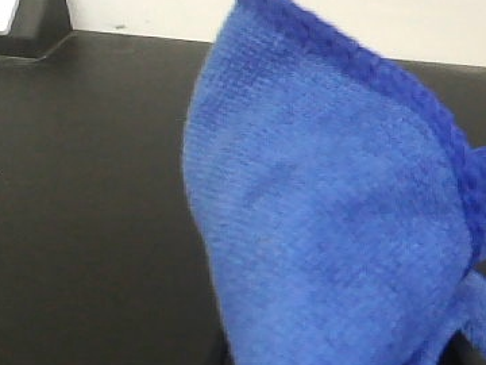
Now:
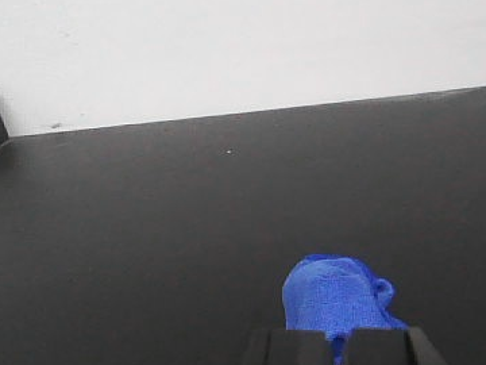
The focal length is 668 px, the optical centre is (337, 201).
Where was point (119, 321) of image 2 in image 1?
[166, 276]
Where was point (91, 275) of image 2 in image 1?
[143, 217]
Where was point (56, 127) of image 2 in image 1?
[120, 29]
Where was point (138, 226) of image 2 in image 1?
hidden
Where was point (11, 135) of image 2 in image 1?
[75, 29]
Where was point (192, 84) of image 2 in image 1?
hidden
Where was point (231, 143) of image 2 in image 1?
hidden
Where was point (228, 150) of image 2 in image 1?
hidden
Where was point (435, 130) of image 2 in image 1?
out of view
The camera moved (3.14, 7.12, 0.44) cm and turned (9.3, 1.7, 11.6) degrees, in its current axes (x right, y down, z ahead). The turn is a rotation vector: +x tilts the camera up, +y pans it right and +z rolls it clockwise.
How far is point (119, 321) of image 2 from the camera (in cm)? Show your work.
Same point in image 1: (166, 276)
Lens distortion: small
Corrected for the turn = (166, 276) rotated by (-9.3, -1.7, -11.6) degrees = (169, 426)
Disparity in y = 426 - 321 = 105 px
Pixels from centre = 426 - 201 = 225 px
Depth = (focal length * move down - pixels from centre * move ahead) / disparity = (668 * 7.12 - 225 * 0.44) / 105 = (4756.16 - 99) / 105 = 4657.16 / 105 = 44.4 cm
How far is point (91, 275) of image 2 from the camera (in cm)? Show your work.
Same point in image 1: (143, 217)
Lens distortion: small
Corrected for the turn = (143, 217) rotated by (-9.3, -1.7, -11.6) degrees = (135, 369)
Disparity in y = 369 - 275 = 94 px
Pixels from centre = 369 - 201 = 168 px
Depth = (focal length * move down - pixels from centre * move ahead) / disparity = (668 * 7.12 - 168 * 0.44) / 94 = (4756.16 - 73.92) / 94 = 4682.24 / 94 = 49.8 cm
